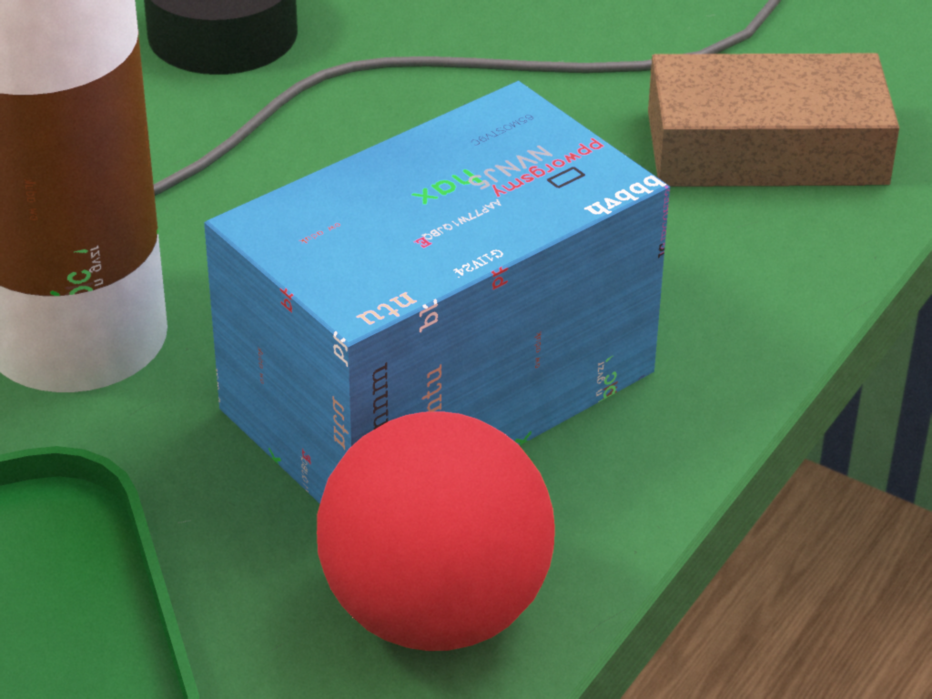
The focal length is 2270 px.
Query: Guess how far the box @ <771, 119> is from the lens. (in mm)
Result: Approximately 801mm.
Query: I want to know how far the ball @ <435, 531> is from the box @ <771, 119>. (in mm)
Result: Close to 264mm.
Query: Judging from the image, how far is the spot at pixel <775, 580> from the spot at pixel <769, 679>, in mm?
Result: About 91mm, straight-line.
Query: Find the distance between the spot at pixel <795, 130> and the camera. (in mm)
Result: Looks like 799mm.
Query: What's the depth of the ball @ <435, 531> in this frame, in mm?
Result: 603mm or so.
